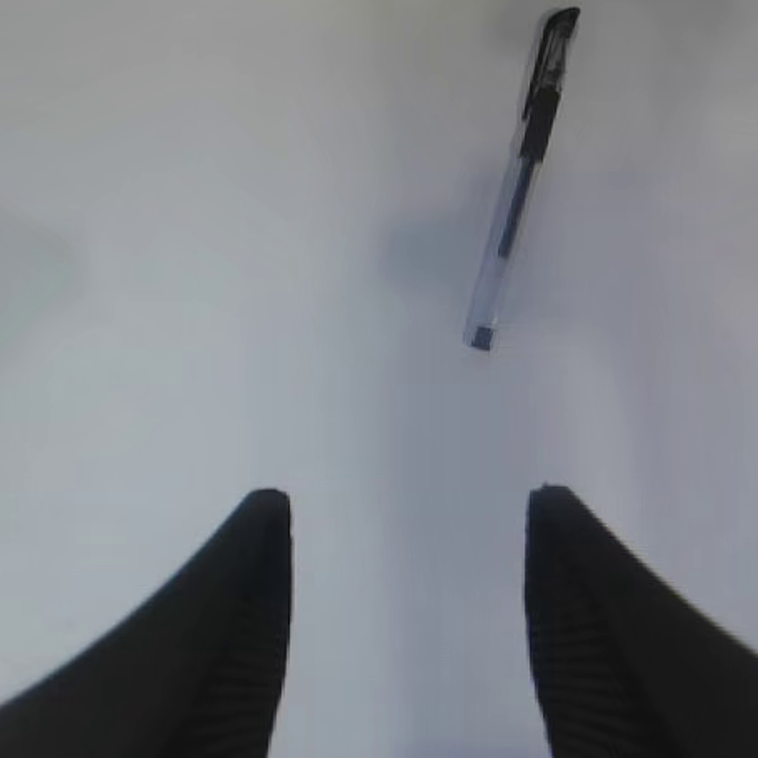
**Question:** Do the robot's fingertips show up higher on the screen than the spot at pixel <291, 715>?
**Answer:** Yes.

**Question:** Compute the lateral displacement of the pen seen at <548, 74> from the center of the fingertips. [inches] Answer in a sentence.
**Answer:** The left/right displacement of the pen seen at <548, 74> relative to the tool tip is 2.4in right.

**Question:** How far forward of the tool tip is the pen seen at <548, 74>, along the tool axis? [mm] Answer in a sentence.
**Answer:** Along the tool axis, the pen seen at <548, 74> sits beyond the tool tip by 258mm.

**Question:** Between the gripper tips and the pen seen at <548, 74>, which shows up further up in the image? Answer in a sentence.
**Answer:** In the image, the pen seen at <548, 74> appears further up.

